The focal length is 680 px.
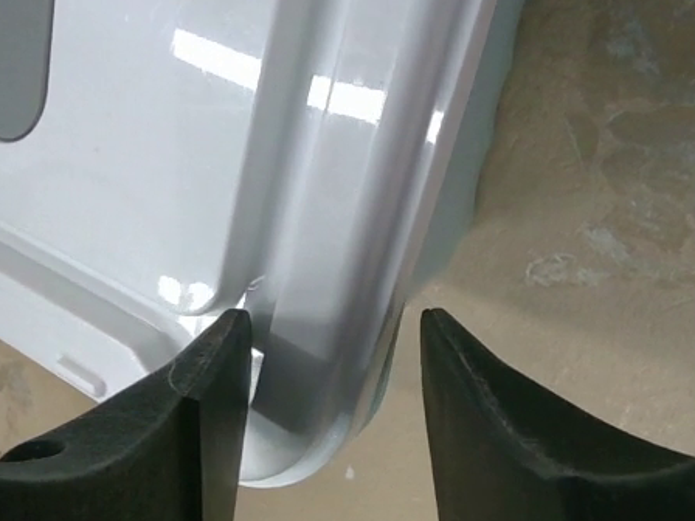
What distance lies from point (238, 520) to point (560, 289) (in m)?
0.239

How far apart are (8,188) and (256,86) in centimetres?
8.3

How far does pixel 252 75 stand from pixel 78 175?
0.056 metres

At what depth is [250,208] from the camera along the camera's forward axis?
0.136 metres

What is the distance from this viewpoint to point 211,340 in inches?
4.76

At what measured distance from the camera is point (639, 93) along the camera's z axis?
241 mm

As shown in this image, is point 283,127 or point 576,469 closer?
point 576,469

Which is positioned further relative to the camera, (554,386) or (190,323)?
(554,386)

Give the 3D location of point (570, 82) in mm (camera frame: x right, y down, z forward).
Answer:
(83, -66, 251)

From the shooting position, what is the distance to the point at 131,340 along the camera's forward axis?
16.0 centimetres

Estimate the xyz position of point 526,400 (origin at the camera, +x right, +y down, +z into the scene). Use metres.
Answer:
(0.024, 0.019, 0.093)

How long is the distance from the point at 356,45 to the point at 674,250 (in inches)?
7.05

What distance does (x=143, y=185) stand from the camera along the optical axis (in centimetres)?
14.8

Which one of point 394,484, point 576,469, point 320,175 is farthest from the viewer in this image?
point 394,484

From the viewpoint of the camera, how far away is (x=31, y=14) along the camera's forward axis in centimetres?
15.2

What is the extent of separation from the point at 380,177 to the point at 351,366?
0.131 feet

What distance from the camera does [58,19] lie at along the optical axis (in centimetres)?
14.6

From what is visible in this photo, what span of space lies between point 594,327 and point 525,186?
0.063 metres

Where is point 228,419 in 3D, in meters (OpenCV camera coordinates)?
(-0.021, 0.028, 0.118)

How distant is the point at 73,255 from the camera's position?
0.166 metres

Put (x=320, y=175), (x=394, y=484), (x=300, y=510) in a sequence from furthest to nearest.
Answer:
(x=300, y=510) → (x=394, y=484) → (x=320, y=175)

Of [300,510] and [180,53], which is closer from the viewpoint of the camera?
[180,53]

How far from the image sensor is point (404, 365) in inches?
12.36
